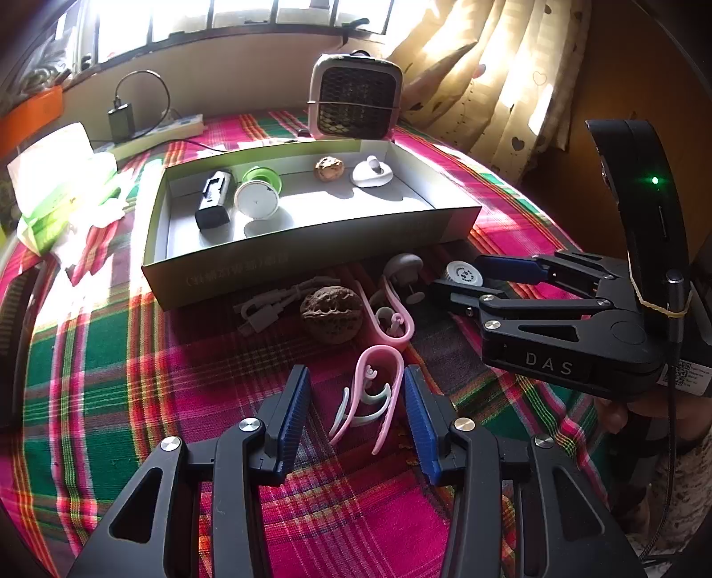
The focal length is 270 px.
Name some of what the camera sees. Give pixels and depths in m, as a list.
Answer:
- small fan heater (356,96): 0.271 m
- open box (312,231): 0.143 m
- pink ear-hook clip (370,400): 0.110 m
- power strip (178,127): 0.305 m
- white knob (372,174): 0.239 m
- walnut (332,314): 0.124 m

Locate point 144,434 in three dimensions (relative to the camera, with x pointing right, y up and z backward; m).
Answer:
(-0.101, -0.063, -0.091)

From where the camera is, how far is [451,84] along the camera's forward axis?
47.6cm

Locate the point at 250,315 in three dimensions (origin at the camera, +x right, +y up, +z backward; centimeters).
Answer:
(-5.5, -0.7, -13.6)

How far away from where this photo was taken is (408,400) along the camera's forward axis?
0.104 m

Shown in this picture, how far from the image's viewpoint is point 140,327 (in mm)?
125

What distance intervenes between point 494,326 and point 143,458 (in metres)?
0.170

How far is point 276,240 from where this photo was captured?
13.6cm

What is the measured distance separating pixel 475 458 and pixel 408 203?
0.748ft

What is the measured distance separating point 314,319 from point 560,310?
0.378ft

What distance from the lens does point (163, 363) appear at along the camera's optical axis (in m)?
0.116

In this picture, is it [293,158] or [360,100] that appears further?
[360,100]

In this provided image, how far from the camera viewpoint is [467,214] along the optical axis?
195mm

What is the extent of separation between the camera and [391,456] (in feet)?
0.356

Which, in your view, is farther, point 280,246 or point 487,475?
point 280,246

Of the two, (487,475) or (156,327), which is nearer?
(487,475)

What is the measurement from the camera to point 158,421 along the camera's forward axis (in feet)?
0.320

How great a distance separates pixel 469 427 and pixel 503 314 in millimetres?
66
